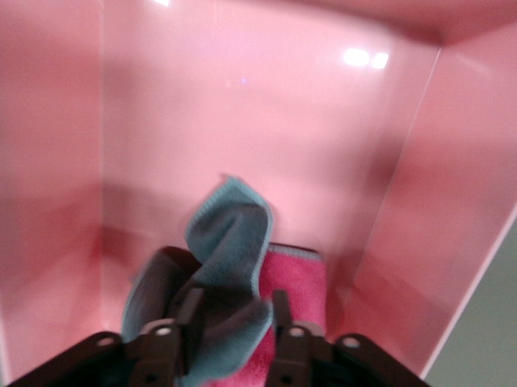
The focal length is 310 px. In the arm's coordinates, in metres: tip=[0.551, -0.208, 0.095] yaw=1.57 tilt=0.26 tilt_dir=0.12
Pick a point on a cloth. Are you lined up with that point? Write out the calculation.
Cloth: pixel (231, 243)
Where the gripper would land: (239, 308)
Offset right in the image ≈ -0.006 m
Offset up in the image ≈ 0.008 m
Image right, in the arm's axes = (cos(yaw), sin(yaw)) = (cos(1.57), sin(1.57)) = (0.001, 1.000)
Image up, in the arm's axes = (-sin(yaw), cos(yaw)) = (-1.000, 0.001)
Move = offset right × image right + offset up × image up = -0.006 × (0.001, 1.000) + 0.008 × (-1.000, 0.001) = (-0.008, -0.006) m
Target = tip + move = (0.551, -0.208) + (-0.008, -0.006) = (0.543, -0.214) m
Distance to move = √((-0.008)² + (-0.006)²) = 0.010 m
Lined up (within 0.02 m)? 0.010 < 0.02, so yes
